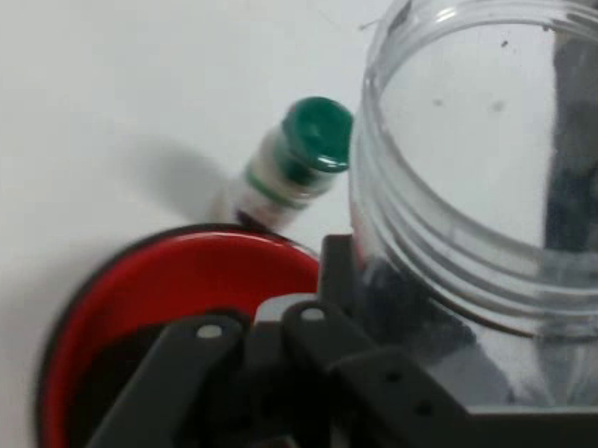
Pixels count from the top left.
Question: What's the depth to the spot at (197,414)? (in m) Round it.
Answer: 0.13

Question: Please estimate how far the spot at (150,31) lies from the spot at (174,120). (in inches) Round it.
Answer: 2

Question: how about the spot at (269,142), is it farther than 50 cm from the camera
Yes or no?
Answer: No

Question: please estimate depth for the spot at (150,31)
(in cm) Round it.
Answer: 48

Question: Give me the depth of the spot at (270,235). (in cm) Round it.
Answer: 39

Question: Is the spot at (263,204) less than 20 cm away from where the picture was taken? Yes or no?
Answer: No

